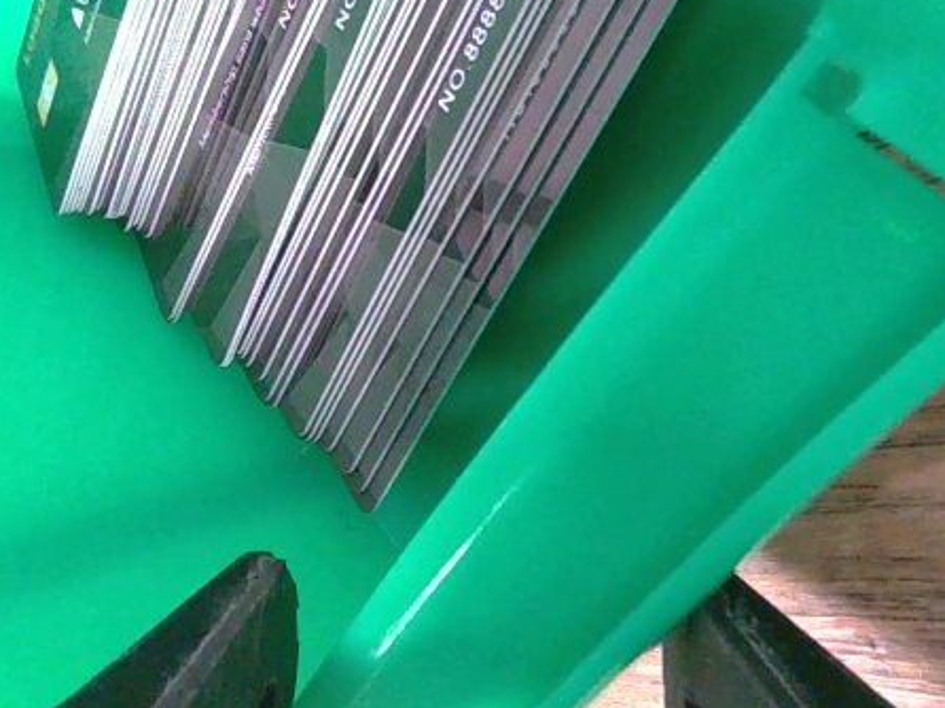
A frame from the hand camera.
Measured from the fingertips, the green bin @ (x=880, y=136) is 2.6 inches away.
